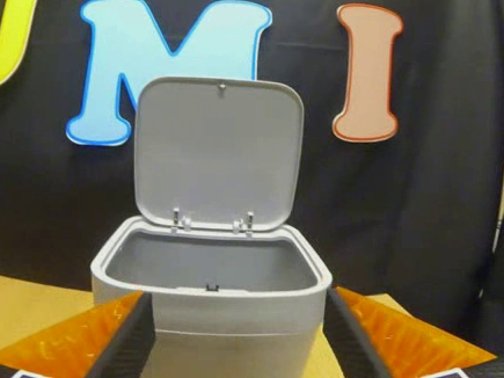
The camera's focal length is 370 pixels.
### would the lid be more than 10 in across
[a] Yes
[b] No
[b]

